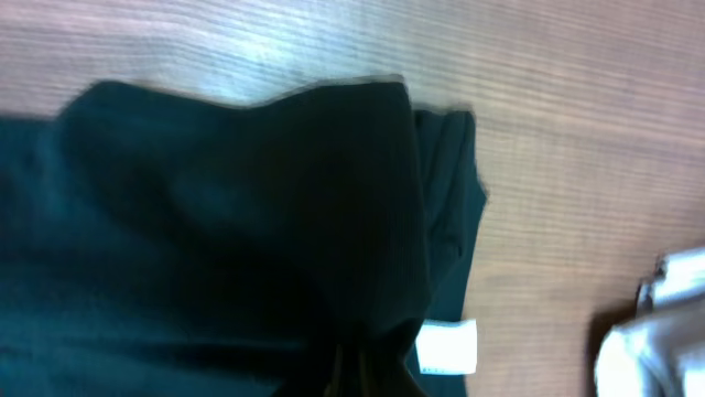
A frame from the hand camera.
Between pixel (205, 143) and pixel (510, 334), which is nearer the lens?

pixel (205, 143)

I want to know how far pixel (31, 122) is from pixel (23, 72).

roughly 0.022 meters

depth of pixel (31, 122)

roughly 0.161 meters

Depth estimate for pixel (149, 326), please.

roughly 0.176 meters

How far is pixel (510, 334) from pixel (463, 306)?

roughly 0.039 meters

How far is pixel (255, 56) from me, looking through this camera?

roughly 0.170 meters

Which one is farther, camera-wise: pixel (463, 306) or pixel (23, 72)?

pixel (463, 306)

